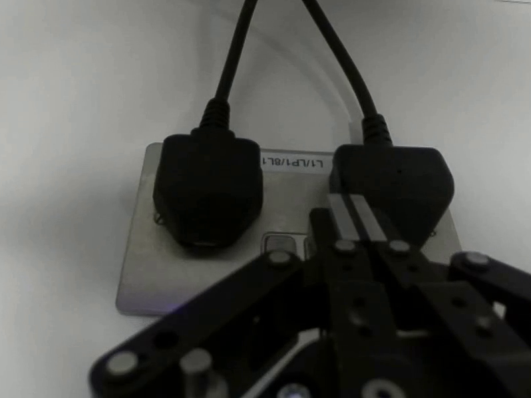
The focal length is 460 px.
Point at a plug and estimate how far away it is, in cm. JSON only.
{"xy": [207, 186], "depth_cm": 18.6}
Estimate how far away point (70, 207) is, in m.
0.201
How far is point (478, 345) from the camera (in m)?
0.083
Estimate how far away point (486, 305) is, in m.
0.096
